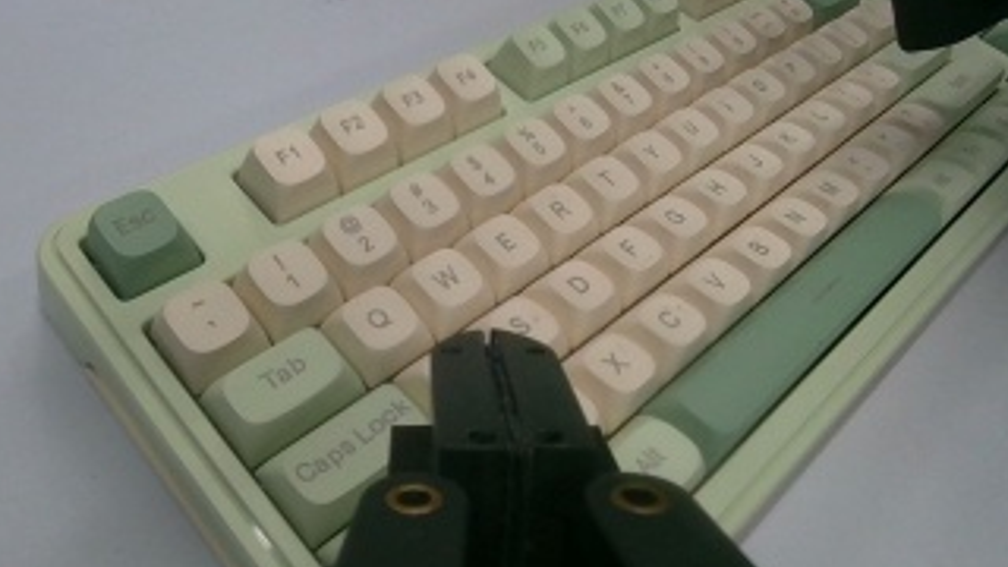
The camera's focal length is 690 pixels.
- Suppose you tipped the photo onto its side so its top edge faced right. Which of the green space bar or the green Esc key @ (140, 247) would sit nearer the left edge?
= the green space bar
- The green space bar should sit in the middle of the final image. Trimming is not allowed, only adding canvas: which side, left or right?
= right
- To bring the green Esc key @ (140, 247) into the middle of the view after focusing on the green space bar, should I tell the operator to pan right or left?
= left
- Discarding the one that sits higher in the picture, which of the green Esc key @ (140, 247) or the green space bar is kept?
= the green space bar
